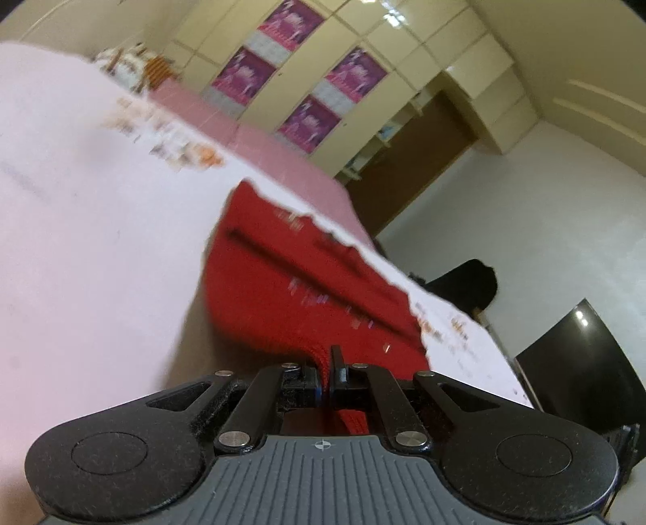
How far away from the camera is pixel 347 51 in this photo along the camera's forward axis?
1984mm

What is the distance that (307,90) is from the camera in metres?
2.194

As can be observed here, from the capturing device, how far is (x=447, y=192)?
3.283 metres

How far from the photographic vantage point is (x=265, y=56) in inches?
75.87

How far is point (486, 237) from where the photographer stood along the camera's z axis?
105.37 inches

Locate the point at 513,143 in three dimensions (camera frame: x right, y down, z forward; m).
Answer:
(2.184, -1.593, 2.711)

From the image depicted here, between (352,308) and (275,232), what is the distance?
0.159 m

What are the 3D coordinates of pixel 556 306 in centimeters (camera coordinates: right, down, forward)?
(183.8, 19.0, 186.6)

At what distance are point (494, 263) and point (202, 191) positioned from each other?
2.760m

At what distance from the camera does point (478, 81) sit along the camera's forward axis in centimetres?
219.7

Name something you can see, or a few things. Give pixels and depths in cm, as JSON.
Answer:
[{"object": "white floral bedsheet", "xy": [89, 226], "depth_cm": 20.5}, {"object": "red knitted cardigan", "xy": [307, 291], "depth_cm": 39.4}]

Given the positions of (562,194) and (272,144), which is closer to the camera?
(272,144)

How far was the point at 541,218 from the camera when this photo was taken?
2236 millimetres

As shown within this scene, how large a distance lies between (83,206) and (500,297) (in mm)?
2780

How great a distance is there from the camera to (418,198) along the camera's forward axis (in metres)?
3.640

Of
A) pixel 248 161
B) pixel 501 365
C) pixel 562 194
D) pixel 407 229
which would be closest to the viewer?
pixel 501 365

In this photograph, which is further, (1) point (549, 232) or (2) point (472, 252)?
(2) point (472, 252)

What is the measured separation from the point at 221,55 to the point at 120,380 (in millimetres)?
2627
